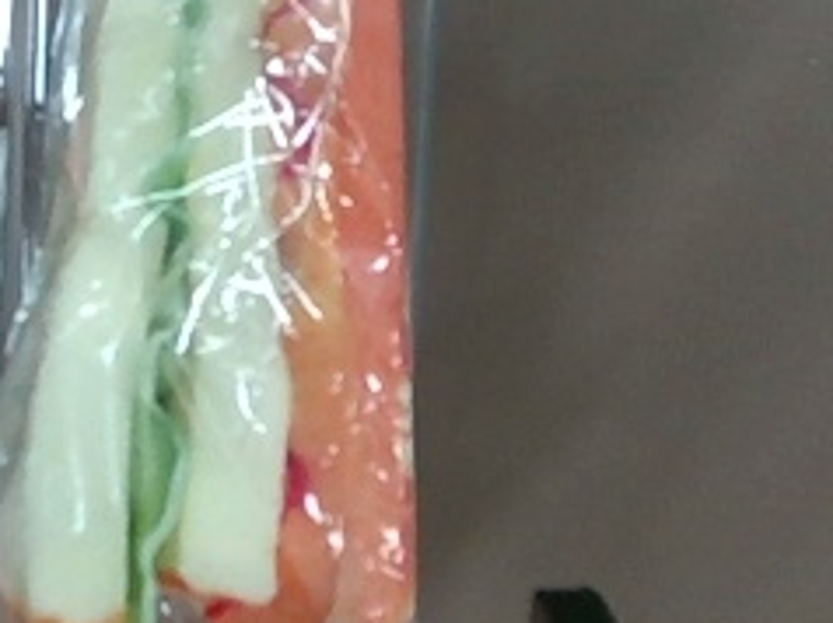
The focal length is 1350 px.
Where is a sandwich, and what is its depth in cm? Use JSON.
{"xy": [211, 446], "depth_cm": 20.4}
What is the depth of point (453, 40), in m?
0.409
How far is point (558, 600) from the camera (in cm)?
13.3
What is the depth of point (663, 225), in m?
0.424
